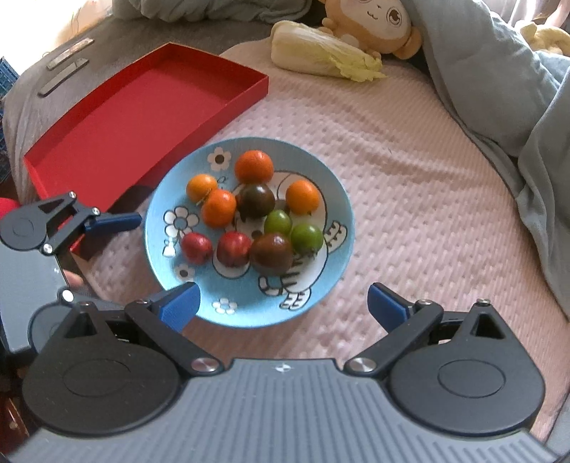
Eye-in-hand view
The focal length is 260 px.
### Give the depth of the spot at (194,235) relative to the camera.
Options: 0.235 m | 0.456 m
0.235 m

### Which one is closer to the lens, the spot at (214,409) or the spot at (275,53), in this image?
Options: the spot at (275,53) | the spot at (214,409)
the spot at (214,409)

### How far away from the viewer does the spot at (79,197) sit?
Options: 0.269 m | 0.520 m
0.269 m

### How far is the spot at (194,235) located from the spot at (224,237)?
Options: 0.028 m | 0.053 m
0.028 m

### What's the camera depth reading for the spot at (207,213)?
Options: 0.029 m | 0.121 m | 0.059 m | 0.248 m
0.248 m

